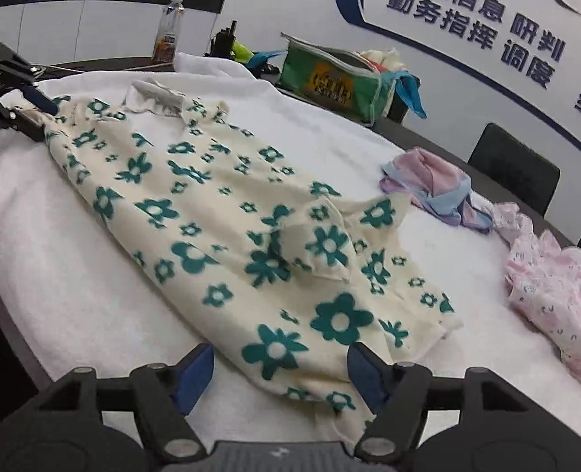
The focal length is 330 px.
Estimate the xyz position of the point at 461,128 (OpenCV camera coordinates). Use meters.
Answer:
(1.337, -0.872, 2.311)

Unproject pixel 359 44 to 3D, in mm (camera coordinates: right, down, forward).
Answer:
(584, -1629, 2463)

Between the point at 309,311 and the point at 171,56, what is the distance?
0.920 meters

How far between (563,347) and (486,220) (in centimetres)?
25.5

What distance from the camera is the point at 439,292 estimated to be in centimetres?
24.0

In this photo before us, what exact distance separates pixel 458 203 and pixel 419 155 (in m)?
0.096

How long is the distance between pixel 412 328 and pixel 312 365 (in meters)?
0.086

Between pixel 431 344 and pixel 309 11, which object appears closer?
pixel 431 344

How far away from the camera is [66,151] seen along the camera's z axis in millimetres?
254

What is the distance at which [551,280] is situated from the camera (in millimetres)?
334

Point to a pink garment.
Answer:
[560, 296]

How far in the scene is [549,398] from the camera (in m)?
0.214

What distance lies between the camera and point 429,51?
2216 millimetres

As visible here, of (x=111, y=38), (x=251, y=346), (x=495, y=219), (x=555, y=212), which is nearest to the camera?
(x=251, y=346)

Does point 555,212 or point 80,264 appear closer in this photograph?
point 80,264

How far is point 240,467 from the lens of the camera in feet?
0.155

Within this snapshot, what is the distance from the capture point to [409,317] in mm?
213

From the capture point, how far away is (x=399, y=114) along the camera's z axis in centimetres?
178.3
